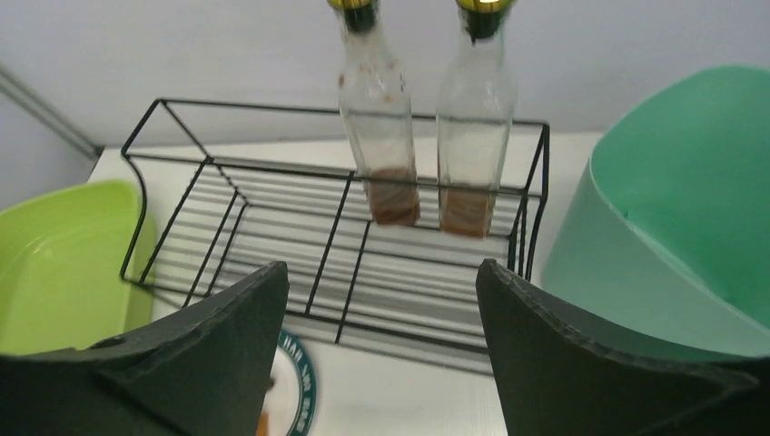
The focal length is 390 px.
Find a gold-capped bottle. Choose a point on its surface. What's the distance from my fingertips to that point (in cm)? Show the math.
Where the fingertips would meet: at (382, 268), depth ≈ 14.9 cm
Gold-capped bottle: at (375, 104), depth ≈ 28.1 cm
Forward = object depth - fingertip depth = 28.1 - 14.9 = 13.2 cm
Right of the fingertips ≈ -0.6 cm
Down from the fingertips ≈ -10.1 cm
Total distance = √(forward² + right² + down²) = √(13.2² + (-0.6)² + (-10.1)²) = 16.6 cm
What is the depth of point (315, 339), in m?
0.533
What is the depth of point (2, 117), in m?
0.663
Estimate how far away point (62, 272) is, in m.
0.652
